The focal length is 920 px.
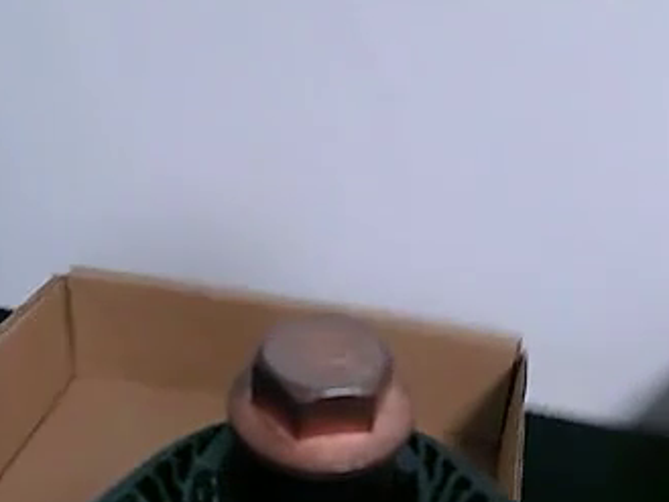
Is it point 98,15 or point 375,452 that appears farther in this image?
point 98,15

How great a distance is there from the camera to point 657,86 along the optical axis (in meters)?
0.294

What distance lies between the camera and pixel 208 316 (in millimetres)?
329

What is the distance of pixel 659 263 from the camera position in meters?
0.317

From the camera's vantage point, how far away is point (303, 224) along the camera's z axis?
1.124 ft

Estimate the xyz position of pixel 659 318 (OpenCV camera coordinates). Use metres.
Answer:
(0.115, 0.024, 0.326)

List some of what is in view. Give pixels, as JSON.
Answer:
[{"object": "copper bolt", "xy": [320, 385]}]

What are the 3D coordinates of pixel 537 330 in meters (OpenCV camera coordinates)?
(0.075, 0.029, 0.339)

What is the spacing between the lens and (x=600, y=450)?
1.124 feet

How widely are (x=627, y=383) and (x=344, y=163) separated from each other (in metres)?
0.132

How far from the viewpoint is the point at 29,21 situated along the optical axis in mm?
332

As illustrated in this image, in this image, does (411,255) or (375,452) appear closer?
(375,452)

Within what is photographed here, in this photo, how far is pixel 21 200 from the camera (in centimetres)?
36.5

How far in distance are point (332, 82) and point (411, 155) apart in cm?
3.7

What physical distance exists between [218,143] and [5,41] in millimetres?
85

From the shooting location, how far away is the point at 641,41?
28.9 cm

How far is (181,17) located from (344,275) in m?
0.109
